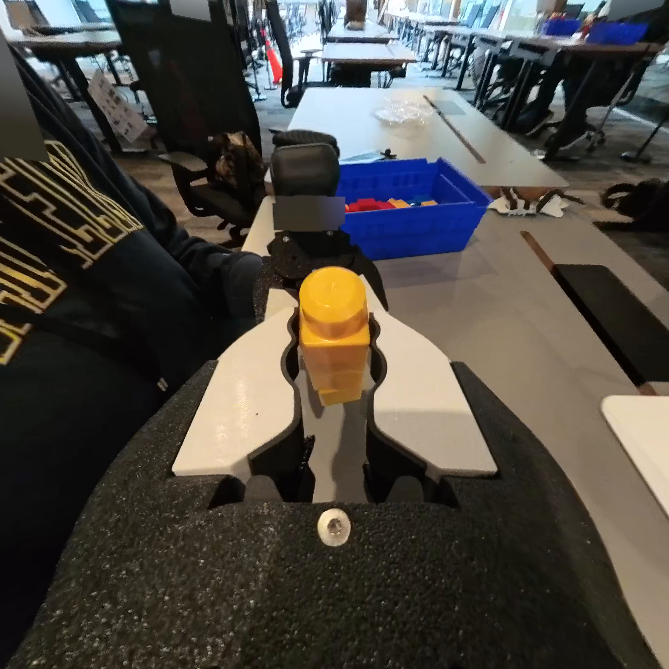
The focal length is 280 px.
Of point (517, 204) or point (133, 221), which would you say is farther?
point (517, 204)

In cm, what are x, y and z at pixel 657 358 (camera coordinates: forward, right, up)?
(38.9, 44.7, -3.4)

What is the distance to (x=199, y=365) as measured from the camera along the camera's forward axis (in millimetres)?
363

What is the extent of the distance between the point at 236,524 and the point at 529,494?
0.187 feet

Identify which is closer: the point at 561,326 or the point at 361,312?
the point at 361,312

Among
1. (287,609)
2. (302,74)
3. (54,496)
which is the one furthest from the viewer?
(302,74)

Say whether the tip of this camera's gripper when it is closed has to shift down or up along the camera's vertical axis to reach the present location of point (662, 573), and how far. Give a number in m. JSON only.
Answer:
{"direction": "down", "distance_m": 0.216}

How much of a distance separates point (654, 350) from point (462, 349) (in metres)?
0.273

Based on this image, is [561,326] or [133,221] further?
[561,326]

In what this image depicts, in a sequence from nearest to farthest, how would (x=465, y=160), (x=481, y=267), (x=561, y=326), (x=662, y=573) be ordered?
1. (x=662, y=573)
2. (x=561, y=326)
3. (x=481, y=267)
4. (x=465, y=160)

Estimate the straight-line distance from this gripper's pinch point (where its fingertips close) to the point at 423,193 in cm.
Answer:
62.8

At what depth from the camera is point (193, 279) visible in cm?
38.9

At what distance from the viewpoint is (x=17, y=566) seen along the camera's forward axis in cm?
17.7

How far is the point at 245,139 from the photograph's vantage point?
1.058 meters

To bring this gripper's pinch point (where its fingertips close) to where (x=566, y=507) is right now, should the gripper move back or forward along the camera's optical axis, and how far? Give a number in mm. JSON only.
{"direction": "back", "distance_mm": 88}

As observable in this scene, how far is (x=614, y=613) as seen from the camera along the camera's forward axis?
0.043 meters

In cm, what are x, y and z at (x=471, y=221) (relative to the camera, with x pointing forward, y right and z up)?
(49.5, 24.1, 19.9)

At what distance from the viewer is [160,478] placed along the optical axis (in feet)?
0.196

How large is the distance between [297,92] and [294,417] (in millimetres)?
3449

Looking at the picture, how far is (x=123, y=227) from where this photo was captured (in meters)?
0.266

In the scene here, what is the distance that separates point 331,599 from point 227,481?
1.22 inches

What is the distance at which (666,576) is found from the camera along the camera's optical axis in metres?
0.240

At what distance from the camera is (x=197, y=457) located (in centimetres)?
6.4

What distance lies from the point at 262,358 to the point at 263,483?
0.142 ft

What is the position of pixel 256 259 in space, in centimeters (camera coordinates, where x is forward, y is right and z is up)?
(39.2, -10.8, 10.5)

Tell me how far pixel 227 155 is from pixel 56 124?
0.986m

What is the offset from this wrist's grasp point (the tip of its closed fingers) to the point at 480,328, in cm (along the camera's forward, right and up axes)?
(28.0, 22.0, -0.1)
